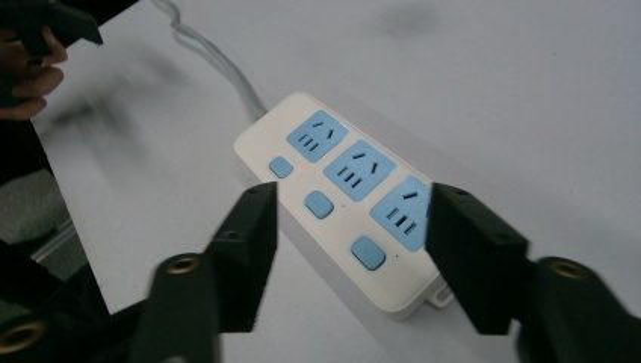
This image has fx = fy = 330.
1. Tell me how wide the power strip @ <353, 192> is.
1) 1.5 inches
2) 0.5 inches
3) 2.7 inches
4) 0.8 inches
3
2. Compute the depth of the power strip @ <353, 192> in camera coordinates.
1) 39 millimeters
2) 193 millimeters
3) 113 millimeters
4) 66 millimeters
2
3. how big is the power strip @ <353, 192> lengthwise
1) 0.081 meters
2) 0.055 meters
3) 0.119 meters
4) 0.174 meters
4
